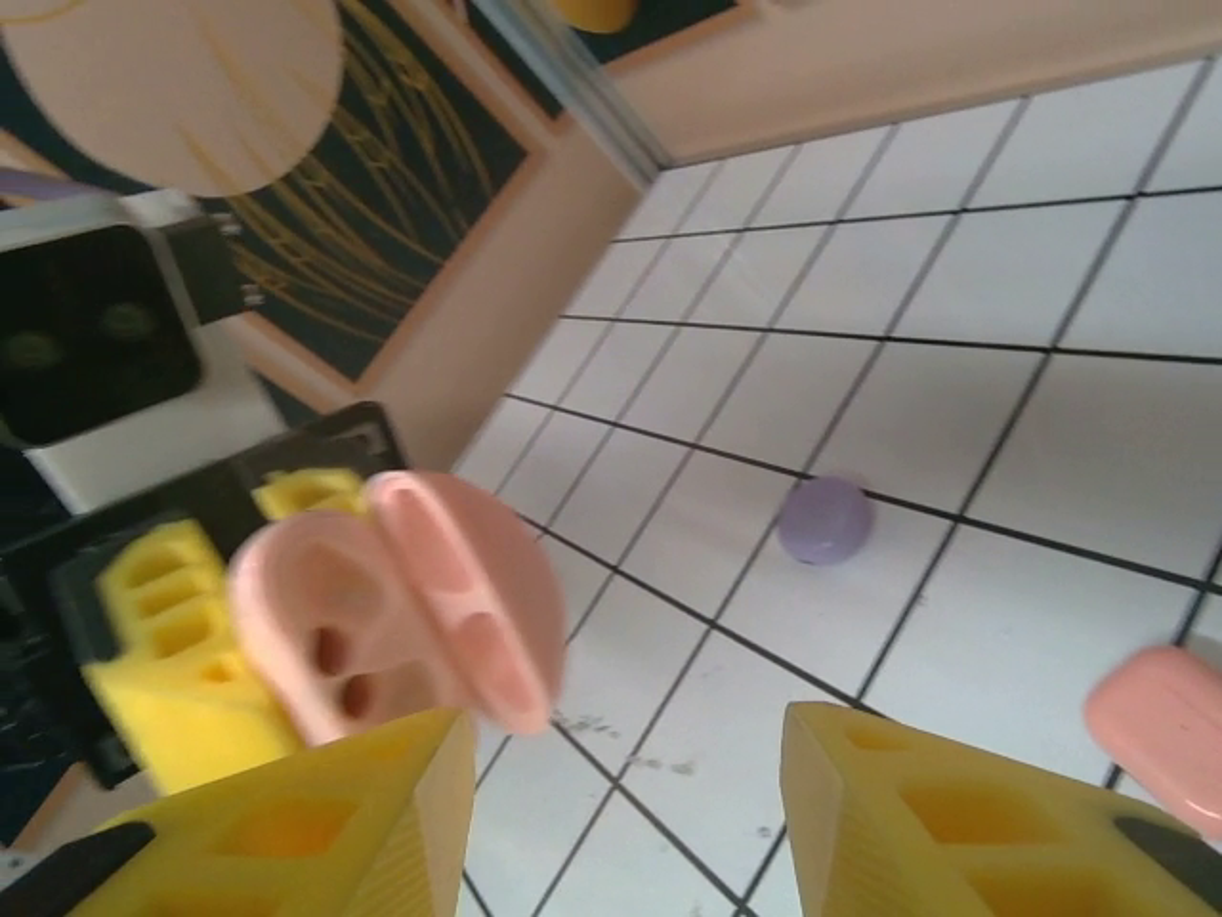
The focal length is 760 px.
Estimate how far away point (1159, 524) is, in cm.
29.6
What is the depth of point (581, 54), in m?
0.78
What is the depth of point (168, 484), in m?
0.17
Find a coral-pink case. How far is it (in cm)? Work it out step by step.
Pixel: (401, 610)
Opposite edges: (234, 614), (560, 597)
Span in pixels = √((560 − 234)² + (614 − 597)²) = 326 px
Actual span ≈ 5.2 cm
Depth = focal length × actual span / span in pixels = 760 × 5.2 / 326 = 12.1 cm
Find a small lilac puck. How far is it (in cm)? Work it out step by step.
Pixel: (825, 514)
Opposite edges: (779, 521), (871, 521)
Span in pixels = 871 − 779 = 92 px
Actual span ≈ 4.8 cm
Depth = focal length × actual span / span in pixels = 760 × 4.8 / 92 = 39.7 cm
